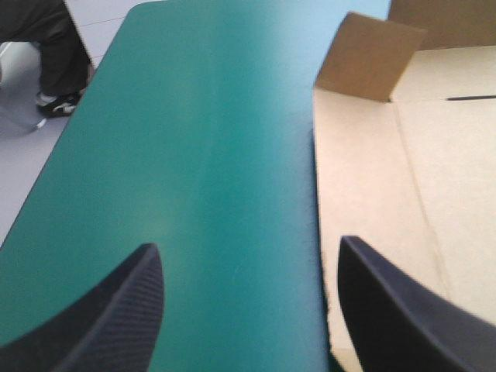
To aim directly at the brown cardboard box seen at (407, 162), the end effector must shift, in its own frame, down.
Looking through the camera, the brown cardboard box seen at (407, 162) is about 38.3 centimeters away.
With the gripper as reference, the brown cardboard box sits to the right.
